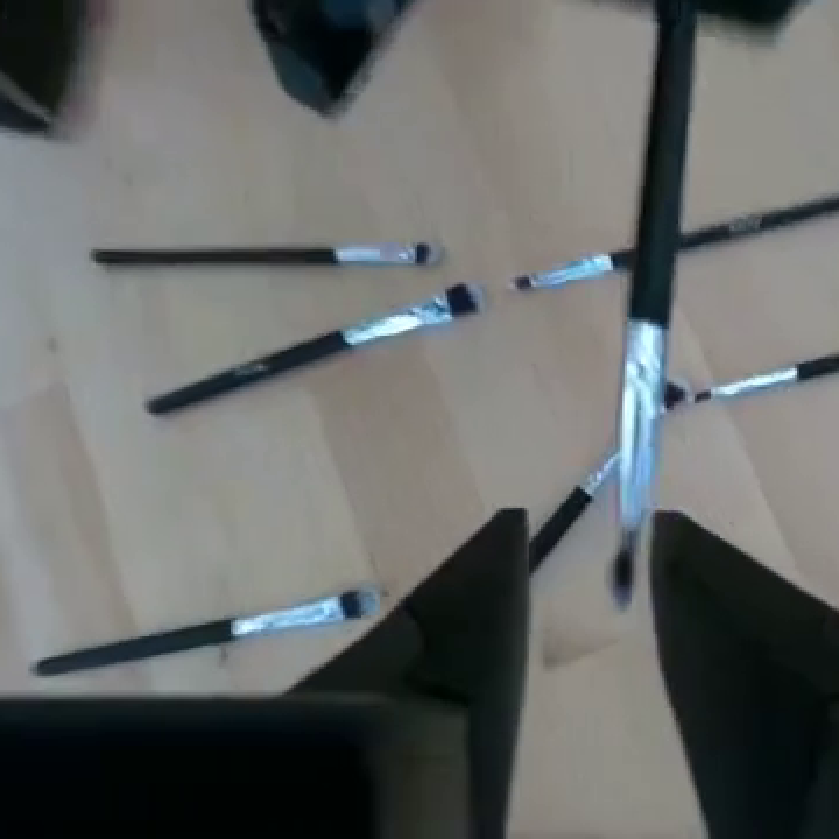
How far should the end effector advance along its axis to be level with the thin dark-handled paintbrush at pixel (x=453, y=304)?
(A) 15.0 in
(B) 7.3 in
(B)
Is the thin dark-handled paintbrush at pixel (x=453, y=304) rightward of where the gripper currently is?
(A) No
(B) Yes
(A)
